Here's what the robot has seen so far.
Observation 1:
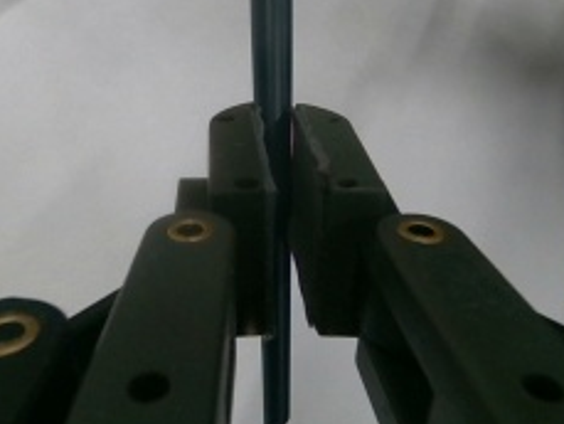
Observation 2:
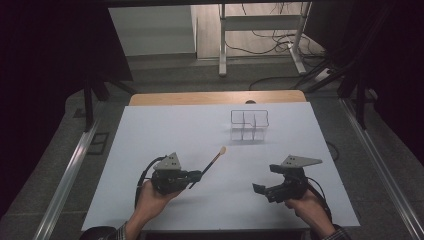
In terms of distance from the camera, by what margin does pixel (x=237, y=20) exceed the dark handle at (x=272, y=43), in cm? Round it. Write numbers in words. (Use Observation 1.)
nineteen centimetres
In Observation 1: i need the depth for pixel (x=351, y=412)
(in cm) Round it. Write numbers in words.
eighteen centimetres
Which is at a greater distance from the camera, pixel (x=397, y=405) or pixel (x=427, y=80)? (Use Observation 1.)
pixel (x=427, y=80)
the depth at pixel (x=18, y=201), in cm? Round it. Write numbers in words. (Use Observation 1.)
nineteen centimetres
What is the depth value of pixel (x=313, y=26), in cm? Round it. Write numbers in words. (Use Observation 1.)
twenty-nine centimetres
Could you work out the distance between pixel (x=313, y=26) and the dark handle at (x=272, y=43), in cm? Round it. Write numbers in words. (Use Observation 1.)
twenty-one centimetres
